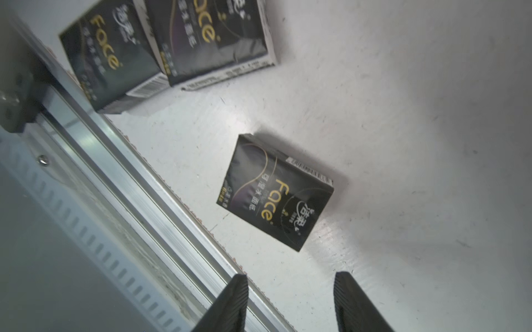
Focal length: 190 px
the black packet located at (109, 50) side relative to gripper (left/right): Left
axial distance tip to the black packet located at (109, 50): 5.6 cm
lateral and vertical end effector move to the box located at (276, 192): Left 0.5 cm and up 3.1 cm
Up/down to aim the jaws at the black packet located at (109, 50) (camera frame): Up
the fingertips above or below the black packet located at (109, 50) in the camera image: Below
